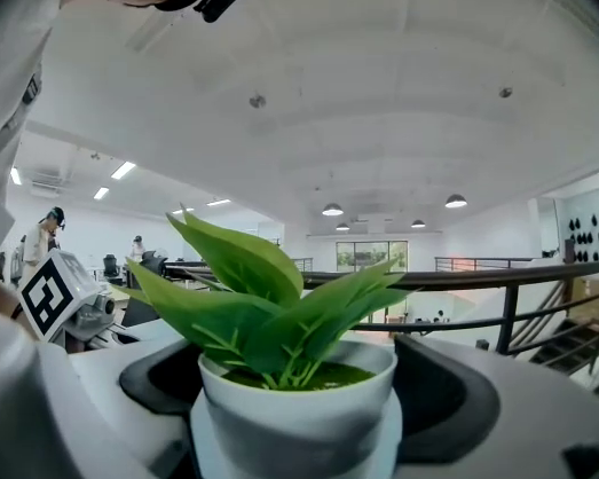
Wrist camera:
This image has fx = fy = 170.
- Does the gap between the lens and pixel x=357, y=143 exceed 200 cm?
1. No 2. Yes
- 2. Yes
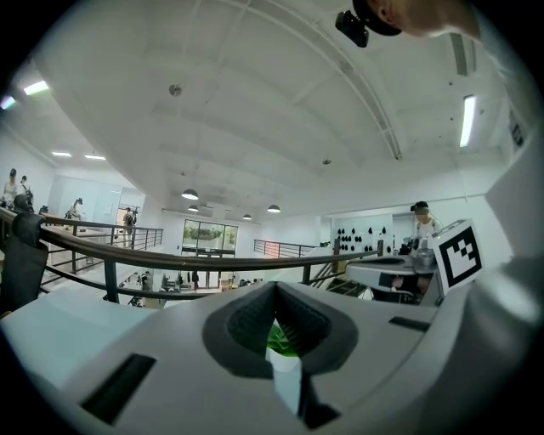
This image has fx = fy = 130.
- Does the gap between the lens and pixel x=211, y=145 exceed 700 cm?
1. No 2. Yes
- 1. No
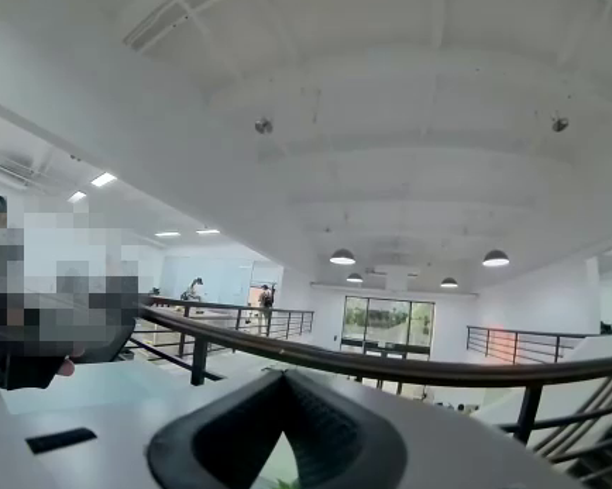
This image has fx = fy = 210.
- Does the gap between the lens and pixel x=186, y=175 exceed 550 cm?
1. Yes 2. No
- 2. No
